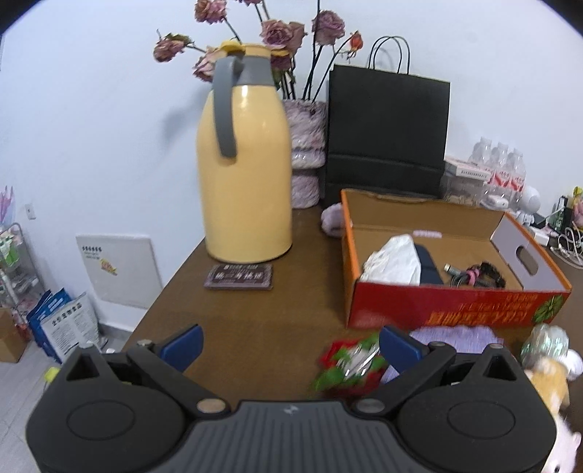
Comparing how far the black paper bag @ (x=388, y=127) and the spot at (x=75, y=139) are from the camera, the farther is the spot at (x=75, y=139).
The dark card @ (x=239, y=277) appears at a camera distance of 35.3cm.
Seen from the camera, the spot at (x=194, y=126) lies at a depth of 61.3cm.
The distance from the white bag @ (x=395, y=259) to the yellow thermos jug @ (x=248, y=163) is 21.8cm.
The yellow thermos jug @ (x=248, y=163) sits 31.6cm from the camera.
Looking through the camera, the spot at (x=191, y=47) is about 38.9cm away.
